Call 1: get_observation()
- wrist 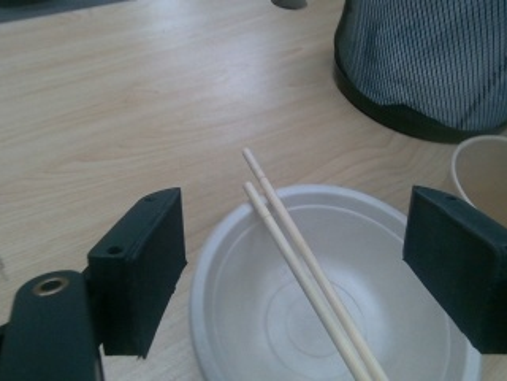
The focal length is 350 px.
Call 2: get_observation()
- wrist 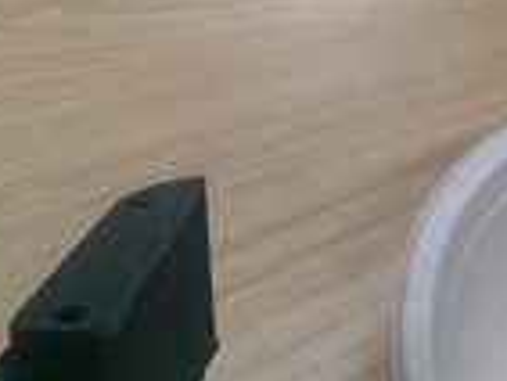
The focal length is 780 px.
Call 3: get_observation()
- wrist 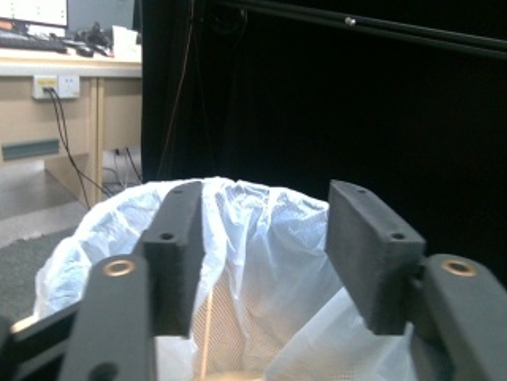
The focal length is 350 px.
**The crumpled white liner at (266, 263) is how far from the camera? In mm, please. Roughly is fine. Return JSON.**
{"value_mm": 309}

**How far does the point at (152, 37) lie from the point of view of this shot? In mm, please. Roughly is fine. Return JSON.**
{"value_mm": 1195}

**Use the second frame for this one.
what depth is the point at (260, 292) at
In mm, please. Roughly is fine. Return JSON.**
{"value_mm": 195}

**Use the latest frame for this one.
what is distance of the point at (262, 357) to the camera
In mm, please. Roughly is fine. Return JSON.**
{"value_mm": 343}

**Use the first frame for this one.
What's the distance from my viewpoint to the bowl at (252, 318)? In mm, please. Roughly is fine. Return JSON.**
{"value_mm": 191}

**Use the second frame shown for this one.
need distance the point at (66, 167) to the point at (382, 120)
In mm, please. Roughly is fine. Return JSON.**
{"value_mm": 89}

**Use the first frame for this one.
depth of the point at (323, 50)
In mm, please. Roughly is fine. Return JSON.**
{"value_mm": 387}

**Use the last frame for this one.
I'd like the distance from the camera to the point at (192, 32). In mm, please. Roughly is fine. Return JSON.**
{"value_mm": 1223}

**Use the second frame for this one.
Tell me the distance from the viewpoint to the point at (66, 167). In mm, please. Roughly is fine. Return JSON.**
{"value_mm": 216}

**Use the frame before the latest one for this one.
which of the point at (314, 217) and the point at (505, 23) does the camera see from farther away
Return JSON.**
{"value": "point at (505, 23)"}

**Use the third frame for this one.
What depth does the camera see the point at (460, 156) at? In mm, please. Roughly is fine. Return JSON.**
{"value_mm": 926}

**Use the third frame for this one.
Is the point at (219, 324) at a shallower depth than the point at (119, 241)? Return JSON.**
{"value": false}

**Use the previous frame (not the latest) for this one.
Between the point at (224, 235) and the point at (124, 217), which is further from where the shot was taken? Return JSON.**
{"value": "point at (224, 235)"}

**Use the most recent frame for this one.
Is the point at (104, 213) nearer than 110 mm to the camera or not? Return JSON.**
{"value": false}

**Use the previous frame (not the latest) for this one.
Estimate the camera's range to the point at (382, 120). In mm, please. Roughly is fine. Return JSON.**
{"value_mm": 229}

